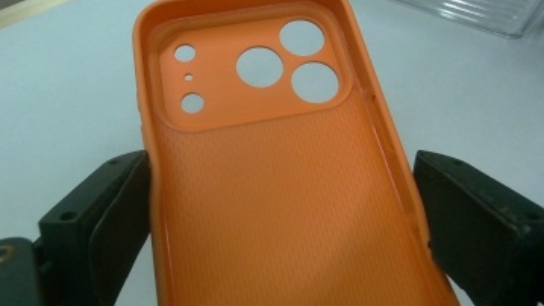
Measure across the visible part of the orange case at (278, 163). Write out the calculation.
Actual span ~ 6.8 cm
Endpoints: (153, 176), (402, 152)
Apparent span = sqrt((402 - 153)**2 + (176 - 152)**2) = 250 px
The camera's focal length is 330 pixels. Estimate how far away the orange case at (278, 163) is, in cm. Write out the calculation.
Depth = focal length * actual span / apparent span = 330 * 6.8 / 250 = 9.0 cm
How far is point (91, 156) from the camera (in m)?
0.205
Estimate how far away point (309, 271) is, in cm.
8.6
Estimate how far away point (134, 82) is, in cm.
24.6
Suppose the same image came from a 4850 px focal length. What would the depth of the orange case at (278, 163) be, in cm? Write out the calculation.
Depth = focal length * actual span / apparent span = 4850 * 6.8 / 250 = 131.9 cm
